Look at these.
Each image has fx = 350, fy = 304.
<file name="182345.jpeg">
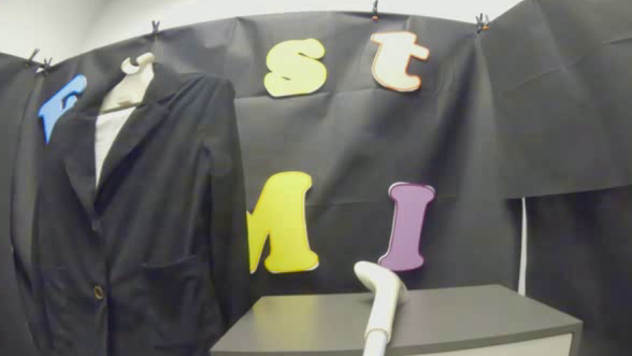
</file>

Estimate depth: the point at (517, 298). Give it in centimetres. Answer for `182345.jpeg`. About 53.8 centimetres.
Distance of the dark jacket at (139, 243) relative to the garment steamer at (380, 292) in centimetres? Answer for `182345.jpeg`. Approximately 37.9 centimetres.
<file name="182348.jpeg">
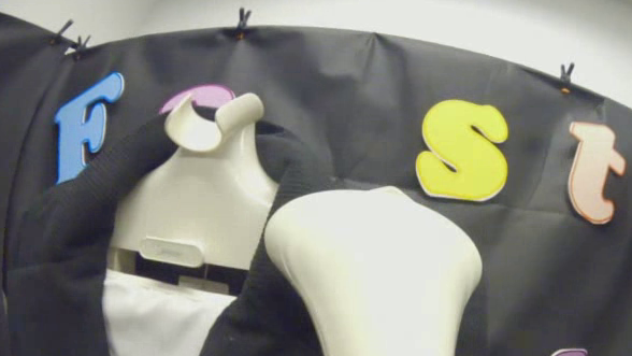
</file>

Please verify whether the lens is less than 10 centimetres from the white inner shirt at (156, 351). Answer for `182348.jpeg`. no
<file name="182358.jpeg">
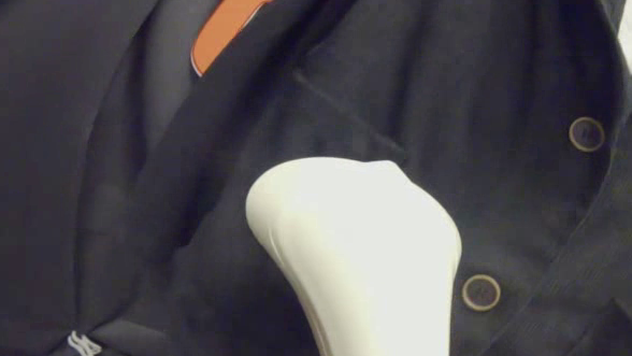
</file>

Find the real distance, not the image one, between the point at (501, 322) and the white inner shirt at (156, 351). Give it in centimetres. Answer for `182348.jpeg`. That's roughly 61.1 centimetres.
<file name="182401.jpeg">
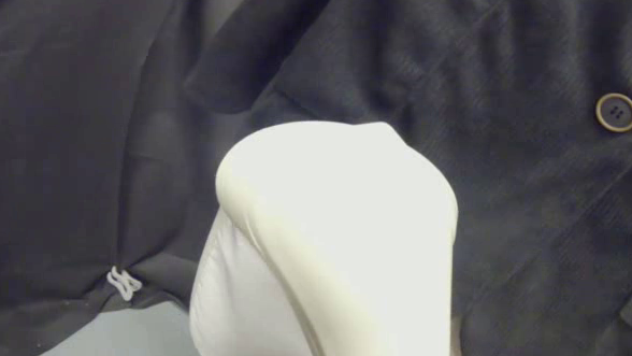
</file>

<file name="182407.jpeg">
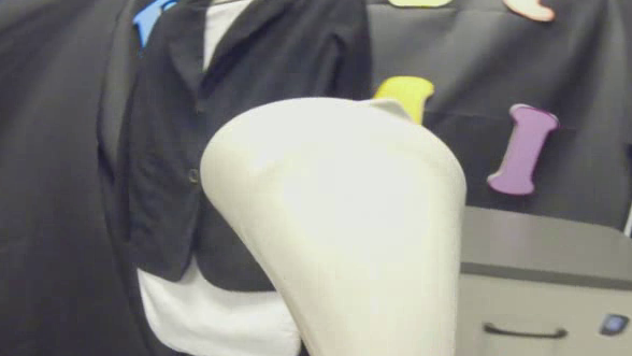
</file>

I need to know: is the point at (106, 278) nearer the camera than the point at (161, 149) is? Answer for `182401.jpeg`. no
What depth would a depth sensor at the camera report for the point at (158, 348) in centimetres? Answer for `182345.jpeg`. The depth is 44.4 centimetres.
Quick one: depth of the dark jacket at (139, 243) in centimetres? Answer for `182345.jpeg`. That's 48.8 centimetres.
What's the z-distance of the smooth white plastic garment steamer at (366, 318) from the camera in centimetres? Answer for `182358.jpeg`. I'd say 9.7 centimetres.
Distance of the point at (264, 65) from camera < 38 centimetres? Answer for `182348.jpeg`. no
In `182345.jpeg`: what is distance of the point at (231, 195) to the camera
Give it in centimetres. Roughly 56.4 centimetres.
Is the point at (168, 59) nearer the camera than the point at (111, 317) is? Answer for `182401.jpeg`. yes
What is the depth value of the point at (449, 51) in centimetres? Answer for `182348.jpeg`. About 72.2 centimetres from the camera.
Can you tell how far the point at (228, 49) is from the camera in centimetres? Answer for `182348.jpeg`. Around 77.5 centimetres.
